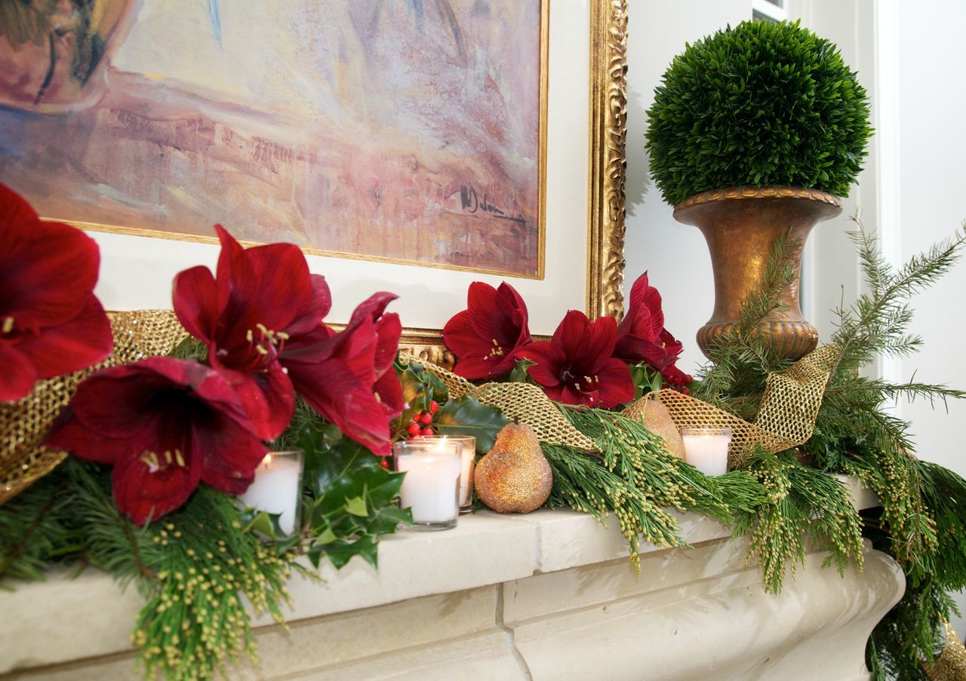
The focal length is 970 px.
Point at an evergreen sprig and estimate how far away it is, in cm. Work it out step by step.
Location: (640, 481)
Edge pixels: (545, 452), (754, 508)
Size in pixels = √((754 - 545)² + (508 - 452)²) = 216 px
Real size ≈ 19.2 cm
Depth = focal length · real size / size in pixels = 970 · 19.2 / 216 = 86.2 cm
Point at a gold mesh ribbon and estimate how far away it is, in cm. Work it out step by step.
Location: (773, 412)
Edge pixels: (626, 415), (823, 394)
Size in pixels = √((823 - 626)² + (415 - 394)²) = 198 px
Real size ≈ 20.2 cm
Depth = focal length · real size / size in pixels = 970 · 20.2 / 198 = 99.0 cm
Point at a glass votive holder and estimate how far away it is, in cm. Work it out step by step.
Location: (430, 480)
Edge pixels: (424, 437), (435, 529)
Size in pixels = √((435 - 424)² + (529 - 437)²) = 93 px
Real size ≈ 7.3 cm
Depth = focal length · real size / size in pixels = 970 · 7.3 / 93 = 76.1 cm
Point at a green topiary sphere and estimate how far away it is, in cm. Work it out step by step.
Location: (758, 114)
Edge pixels: (648, 127), (866, 102)
Size in pixels = √((866 - 648)² + (127 - 102)²) = 219 px
Real size ≈ 24.8 cm
Depth = focal length · real size / size in pixels = 970 · 24.8 / 219 = 109.8 cm
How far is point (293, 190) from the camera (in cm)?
93.6
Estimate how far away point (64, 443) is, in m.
0.650
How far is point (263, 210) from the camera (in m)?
0.920
